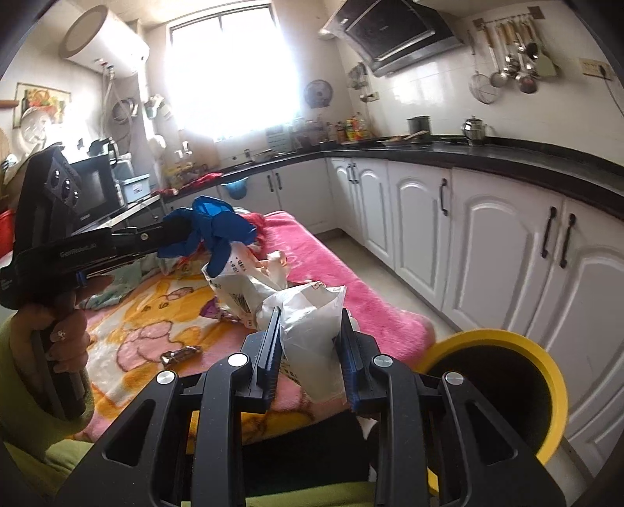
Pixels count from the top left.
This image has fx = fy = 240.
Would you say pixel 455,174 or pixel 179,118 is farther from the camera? Pixel 179,118.
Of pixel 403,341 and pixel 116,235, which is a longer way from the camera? Pixel 403,341.
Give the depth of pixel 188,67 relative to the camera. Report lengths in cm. 159.7 cm.
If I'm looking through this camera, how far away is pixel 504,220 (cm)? 48.4 cm.
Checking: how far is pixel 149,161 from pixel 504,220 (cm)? 228.3 cm.
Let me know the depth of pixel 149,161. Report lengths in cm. 156.9 cm.
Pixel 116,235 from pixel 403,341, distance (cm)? 33.6 cm.
